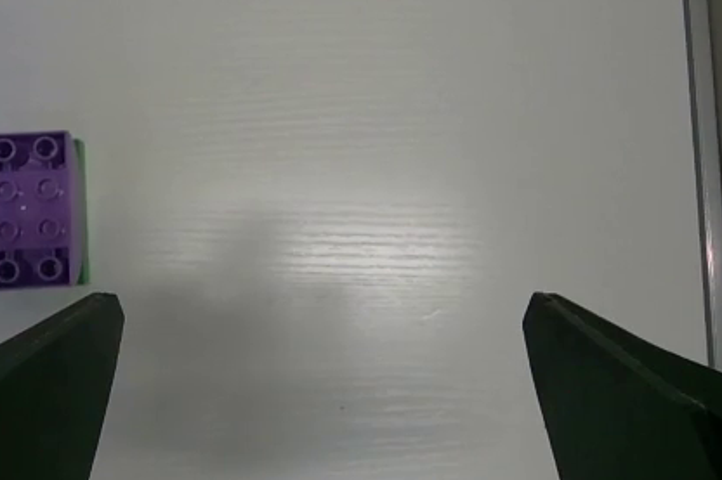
<question>Should the gripper translate right or left in the image frame to decrease separation from the purple plastic brick at (37, 207)? Return JSON.</question>
<answer>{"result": "left"}</answer>
<question>Suppose the gripper extends 4.3cm forward. Do the fingertips end up beyond the point level with the purple plastic brick at (37, 207)? Return JSON.</question>
<answer>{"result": false}</answer>
